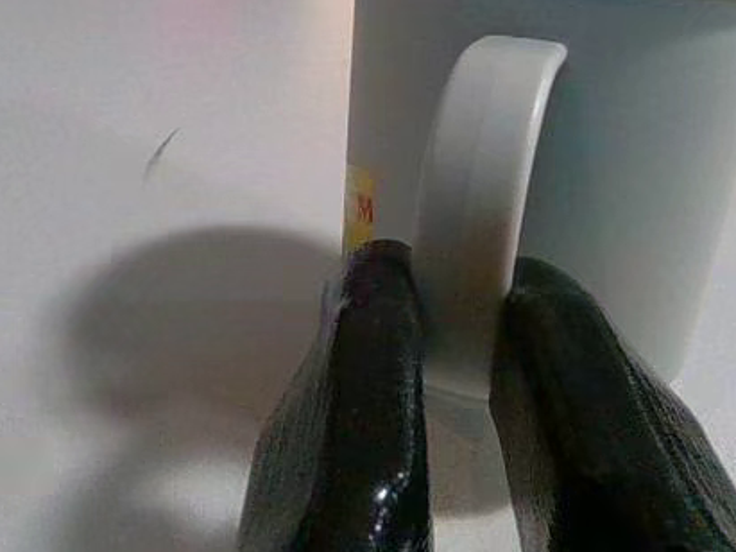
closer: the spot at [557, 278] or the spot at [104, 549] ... spot at [557, 278]
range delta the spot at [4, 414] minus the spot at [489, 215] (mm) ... 50
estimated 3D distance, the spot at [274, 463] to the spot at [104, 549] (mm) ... 64
